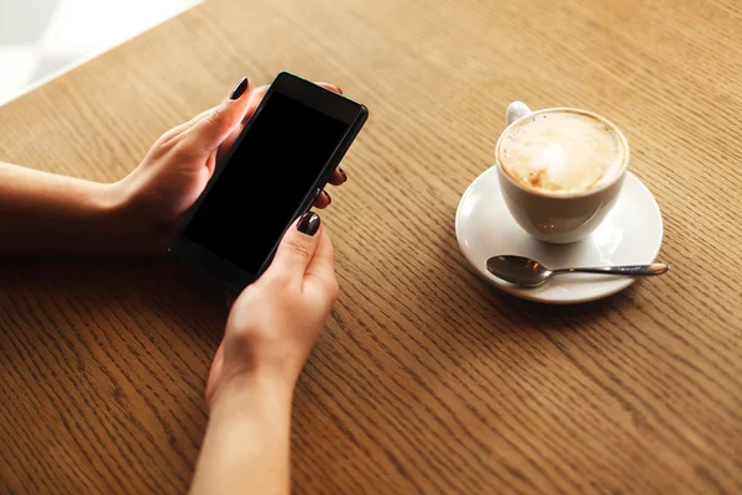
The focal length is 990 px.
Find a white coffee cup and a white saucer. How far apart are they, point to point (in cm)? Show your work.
White coffee cup: pixel (560, 206), depth ~ 64.0 cm
White saucer: pixel (597, 249), depth ~ 68.7 cm
Offset across the image ~ 4.5 cm
Depth offset = 68.7 - 64.0 = 4.7 cm
Straight-line distance = sqrt(offset across the image**2 + depth offset**2) = sqrt(4.5**2 + 4.7**2) = 6.5 cm
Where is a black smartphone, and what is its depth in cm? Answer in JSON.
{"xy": [267, 181], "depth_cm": 70.2}
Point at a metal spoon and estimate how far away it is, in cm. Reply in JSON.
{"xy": [543, 274], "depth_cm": 66.7}
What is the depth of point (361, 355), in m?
0.671
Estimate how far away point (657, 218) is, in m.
0.689
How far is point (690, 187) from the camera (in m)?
0.722
